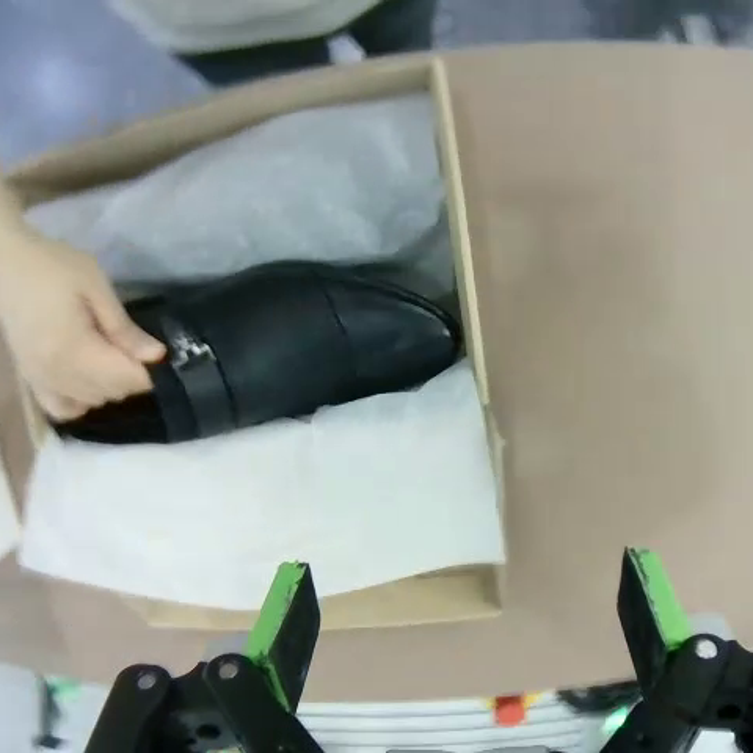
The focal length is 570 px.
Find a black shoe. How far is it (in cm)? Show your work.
Location: (312, 338)
Edge pixels: (238, 274), (266, 423)
Size in pixels = √((266 - 238)² + (423 - 274)²) = 152 px
Actual size ≈ 9.4 cm
Distance = focal length × actual size / size in pixels = 570 × 9.4 / 152 = 35.2 cm
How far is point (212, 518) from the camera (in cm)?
38.6
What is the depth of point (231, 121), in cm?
34.3
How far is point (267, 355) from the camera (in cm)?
31.9
